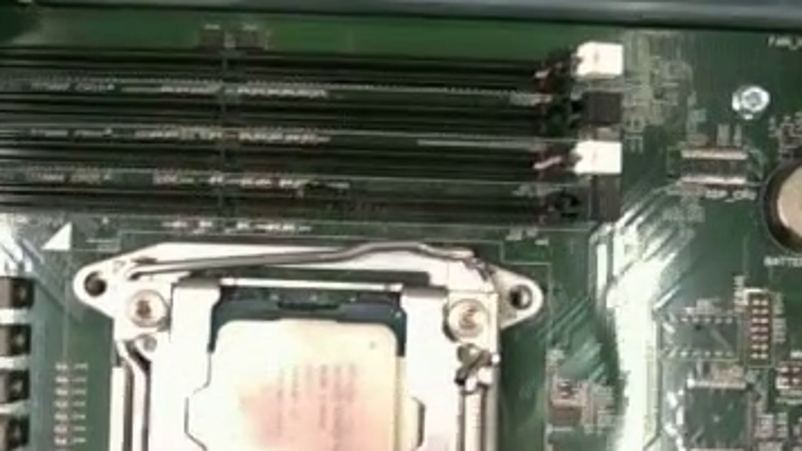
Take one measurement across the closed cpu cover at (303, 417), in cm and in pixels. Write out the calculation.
Real size: about 8.1 cm
Edge pixels: (115, 414), (495, 422)
Size in the image = sqrt((495 - 115)^2 + (422 - 414)^2) = 380 px
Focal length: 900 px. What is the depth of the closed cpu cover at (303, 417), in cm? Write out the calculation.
Depth = focal length * real size / size in the image = 900 * 8.1 / 380 = 19.2 cm
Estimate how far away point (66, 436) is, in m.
0.196
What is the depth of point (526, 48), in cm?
19.9
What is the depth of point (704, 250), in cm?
20.1
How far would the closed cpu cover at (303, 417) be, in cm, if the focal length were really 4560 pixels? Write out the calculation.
Depth = focal length * real size / size in the image = 4560 * 8.1 / 380 = 97.2 cm
